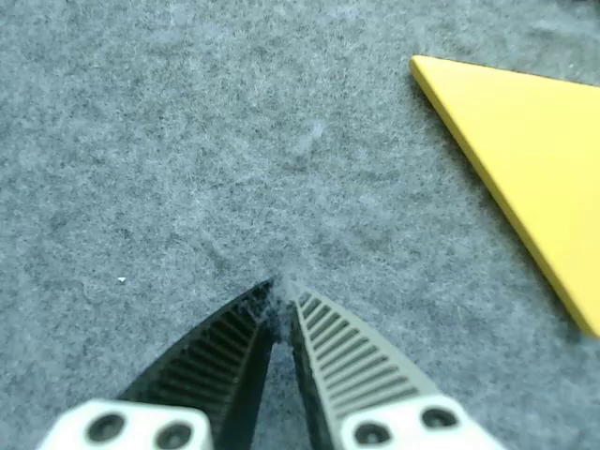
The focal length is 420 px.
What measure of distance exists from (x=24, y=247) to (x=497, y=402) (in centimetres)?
17.0

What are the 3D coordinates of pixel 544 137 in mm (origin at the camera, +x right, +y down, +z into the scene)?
(69, -26, 121)

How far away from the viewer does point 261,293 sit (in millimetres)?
123

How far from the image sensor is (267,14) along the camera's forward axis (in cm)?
14.8

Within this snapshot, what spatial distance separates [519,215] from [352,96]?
0.06 metres

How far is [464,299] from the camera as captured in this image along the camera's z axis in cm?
12.7

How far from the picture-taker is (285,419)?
131mm

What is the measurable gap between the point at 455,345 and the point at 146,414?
9.0 cm

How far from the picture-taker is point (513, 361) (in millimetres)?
123

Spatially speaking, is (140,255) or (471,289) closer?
(471,289)

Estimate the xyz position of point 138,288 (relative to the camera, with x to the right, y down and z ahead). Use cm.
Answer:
(-5.7, 2.1, 14.9)

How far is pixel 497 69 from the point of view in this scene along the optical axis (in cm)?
13.3

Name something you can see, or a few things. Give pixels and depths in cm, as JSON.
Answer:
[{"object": "yellow triangle", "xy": [525, 159], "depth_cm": 12.1}]

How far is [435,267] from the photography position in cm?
13.0

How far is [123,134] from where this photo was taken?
15.5cm

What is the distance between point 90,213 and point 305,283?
84mm

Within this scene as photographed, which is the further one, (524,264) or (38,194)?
(38,194)
